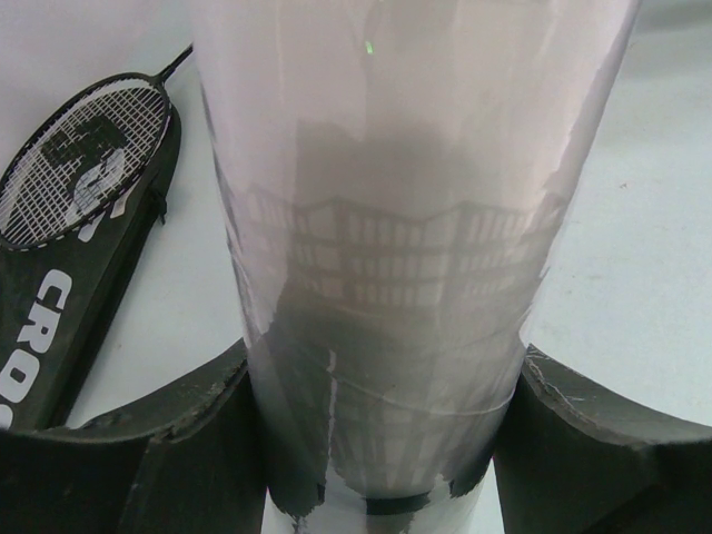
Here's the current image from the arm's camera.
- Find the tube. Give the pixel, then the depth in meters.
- column 401, row 221, 0.06 metres
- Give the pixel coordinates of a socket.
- not found
